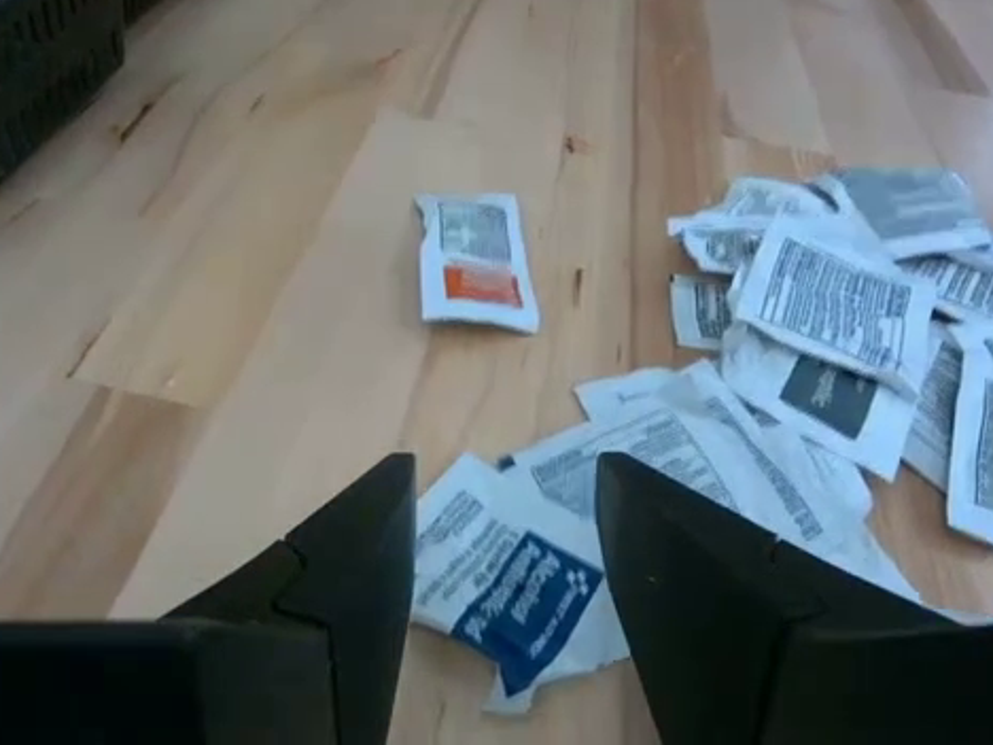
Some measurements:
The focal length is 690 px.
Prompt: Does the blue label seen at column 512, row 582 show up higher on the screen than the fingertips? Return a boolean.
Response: False.

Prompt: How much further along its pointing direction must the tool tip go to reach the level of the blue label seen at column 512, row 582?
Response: 0.016 m.

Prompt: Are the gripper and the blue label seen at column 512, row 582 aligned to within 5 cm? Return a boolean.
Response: true

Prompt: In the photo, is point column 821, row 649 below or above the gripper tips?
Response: Below.

